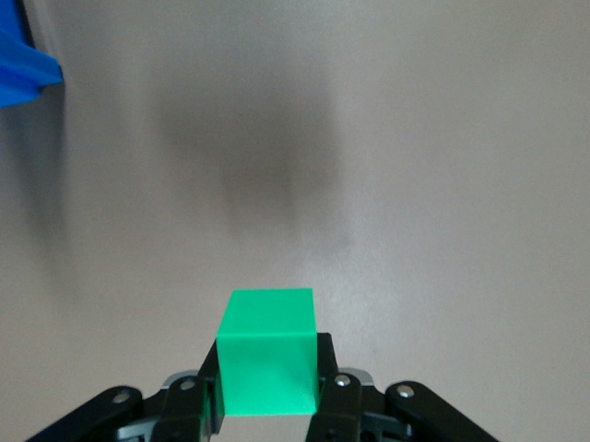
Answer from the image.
How far from point 303,201 is point 57,381?
[A] 5 in
[B] 2 in
[C] 10 in
[D] 1 in
C

Point 259,226 is how far from the camera?
[A] 8 in
[B] 11 in
B

Taking depth into account, what's the distance between point 271,224 and point 376,290?
[A] 4 in
[B] 7 in
[C] 2 in
A

what depth is point 376,290 at
[A] 5 in
[B] 7 in
[C] 11 in
C

Point 424,161 is how far from point 220,106?
[A] 4 in
[B] 6 in
B

